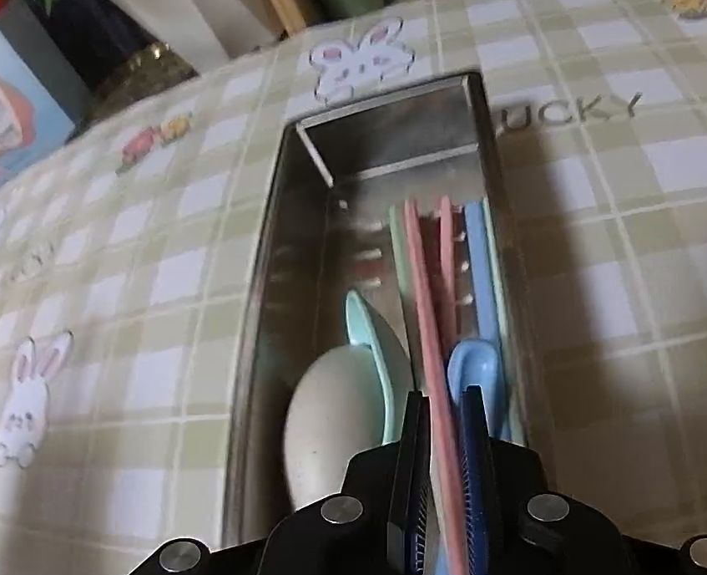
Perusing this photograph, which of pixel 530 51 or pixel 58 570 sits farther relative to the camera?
pixel 530 51

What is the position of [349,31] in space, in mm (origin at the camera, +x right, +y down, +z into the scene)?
(-9, -198, 369)

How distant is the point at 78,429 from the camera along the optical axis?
24.4 centimetres

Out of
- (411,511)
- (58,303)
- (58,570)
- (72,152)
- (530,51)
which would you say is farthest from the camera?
(72,152)

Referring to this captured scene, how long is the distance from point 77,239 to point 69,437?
0.171m

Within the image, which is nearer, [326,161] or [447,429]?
[447,429]

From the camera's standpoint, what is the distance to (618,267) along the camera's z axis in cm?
17.5

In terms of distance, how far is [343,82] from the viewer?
1.067 ft

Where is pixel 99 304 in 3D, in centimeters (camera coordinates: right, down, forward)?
(-15.9, 1.0, 29.5)

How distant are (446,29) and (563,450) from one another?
28.7 centimetres

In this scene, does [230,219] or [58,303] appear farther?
[58,303]

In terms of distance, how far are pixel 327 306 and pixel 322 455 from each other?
3.08 inches

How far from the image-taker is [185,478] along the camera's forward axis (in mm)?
201

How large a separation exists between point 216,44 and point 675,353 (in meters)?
0.445

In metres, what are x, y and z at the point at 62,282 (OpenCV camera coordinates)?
(-0.213, -0.003, 0.332)

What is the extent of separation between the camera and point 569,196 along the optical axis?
0.665ft

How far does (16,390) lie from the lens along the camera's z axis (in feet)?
0.952

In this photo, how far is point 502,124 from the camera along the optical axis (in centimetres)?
24.4

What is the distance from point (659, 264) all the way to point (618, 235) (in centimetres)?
2.1

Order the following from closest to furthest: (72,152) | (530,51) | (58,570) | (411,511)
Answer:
(411,511) < (58,570) < (530,51) < (72,152)

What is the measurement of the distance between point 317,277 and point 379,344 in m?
0.061

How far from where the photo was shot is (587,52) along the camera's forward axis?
10.03 inches

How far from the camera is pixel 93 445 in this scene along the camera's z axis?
0.232 meters
